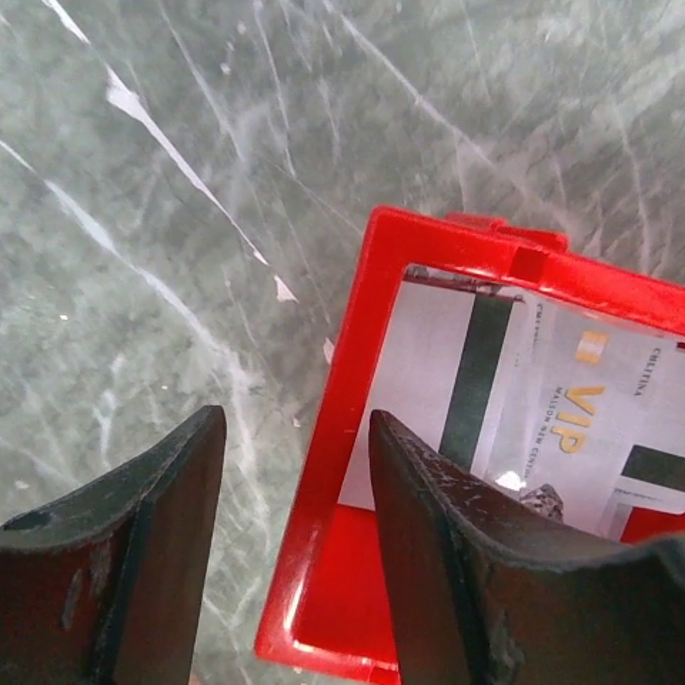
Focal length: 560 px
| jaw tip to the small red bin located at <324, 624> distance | 2.3 in |
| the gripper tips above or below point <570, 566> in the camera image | above |
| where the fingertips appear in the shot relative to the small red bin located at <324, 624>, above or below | above |
